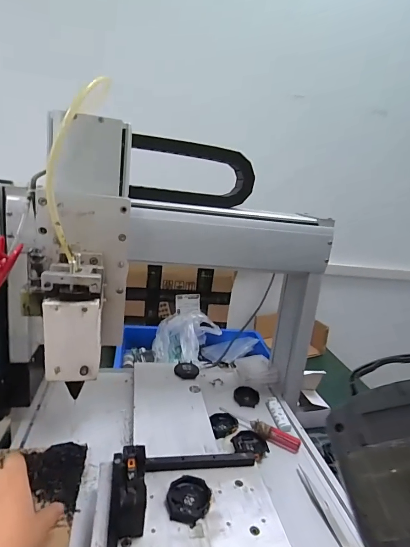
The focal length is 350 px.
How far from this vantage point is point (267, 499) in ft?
1.326

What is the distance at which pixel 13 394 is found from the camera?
555mm

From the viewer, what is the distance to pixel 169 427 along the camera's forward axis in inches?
20.73

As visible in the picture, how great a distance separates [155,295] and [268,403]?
492 mm

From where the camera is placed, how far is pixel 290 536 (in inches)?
16.53

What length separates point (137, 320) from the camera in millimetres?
1034

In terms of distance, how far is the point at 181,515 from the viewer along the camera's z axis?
36.8 cm

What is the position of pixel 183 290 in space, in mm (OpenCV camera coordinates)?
(-63, 50, 1035)

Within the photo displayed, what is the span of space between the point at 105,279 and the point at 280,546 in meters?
0.349

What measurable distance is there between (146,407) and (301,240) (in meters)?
0.387

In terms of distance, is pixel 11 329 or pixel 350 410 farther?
pixel 11 329

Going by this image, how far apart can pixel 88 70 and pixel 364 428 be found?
1661 mm

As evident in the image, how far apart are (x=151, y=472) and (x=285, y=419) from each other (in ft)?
0.862

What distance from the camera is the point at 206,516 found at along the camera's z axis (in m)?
0.377

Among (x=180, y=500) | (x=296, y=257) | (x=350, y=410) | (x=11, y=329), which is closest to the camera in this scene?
(x=350, y=410)

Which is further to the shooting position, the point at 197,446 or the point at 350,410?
the point at 197,446

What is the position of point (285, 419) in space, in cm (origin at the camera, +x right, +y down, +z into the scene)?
(13.7, 24.6, 58.8)

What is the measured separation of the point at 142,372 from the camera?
65.0cm

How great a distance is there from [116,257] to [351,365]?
6.596 feet

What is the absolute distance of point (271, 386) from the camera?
0.702 meters

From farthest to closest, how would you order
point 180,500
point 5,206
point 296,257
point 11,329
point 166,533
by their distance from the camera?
point 296,257 > point 11,329 > point 5,206 > point 180,500 > point 166,533

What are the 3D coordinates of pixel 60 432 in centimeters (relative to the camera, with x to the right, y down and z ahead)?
(-21.3, 23.4, 51.4)

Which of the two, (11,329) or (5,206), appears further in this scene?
(11,329)
